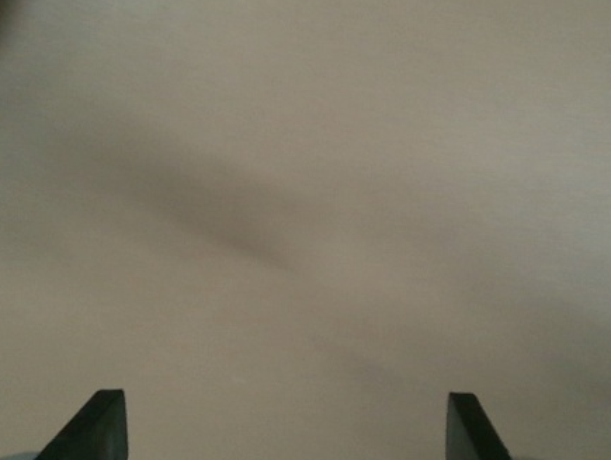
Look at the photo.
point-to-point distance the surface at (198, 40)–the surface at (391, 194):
111 mm
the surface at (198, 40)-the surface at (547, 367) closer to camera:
the surface at (198, 40)
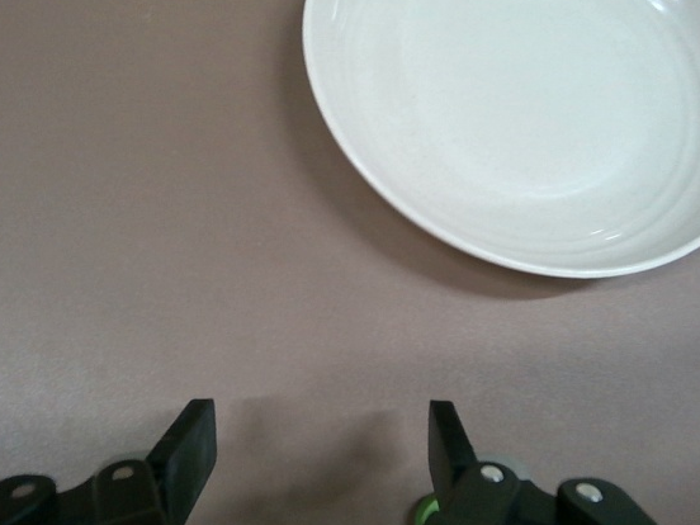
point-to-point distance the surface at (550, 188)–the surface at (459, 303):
67 mm
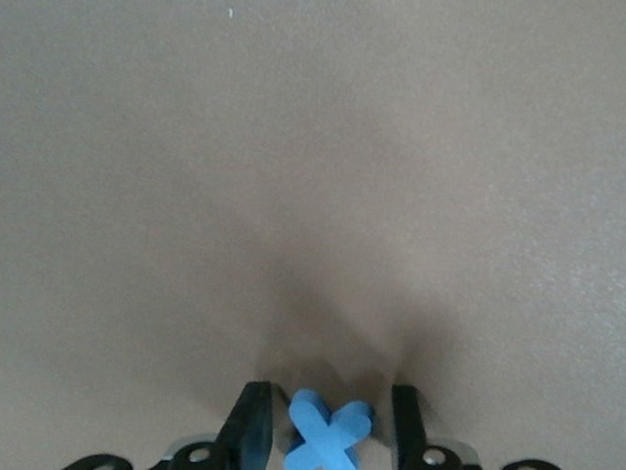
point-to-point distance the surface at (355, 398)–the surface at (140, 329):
66 mm
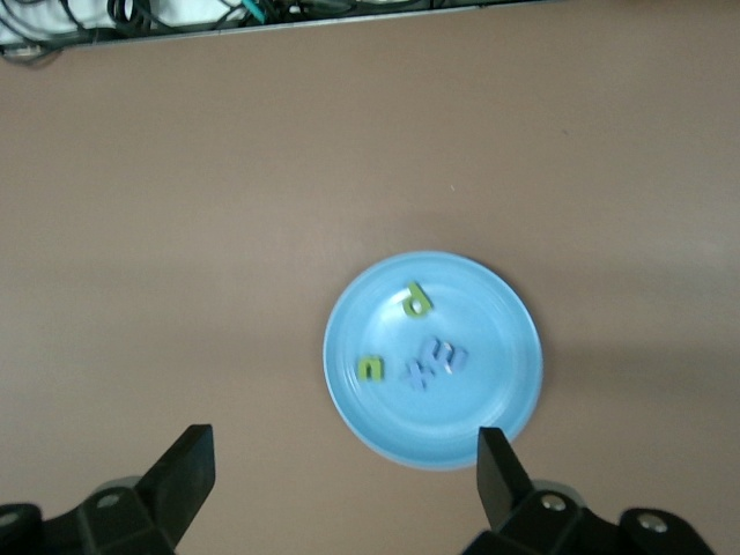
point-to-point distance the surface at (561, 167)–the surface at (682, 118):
104 mm
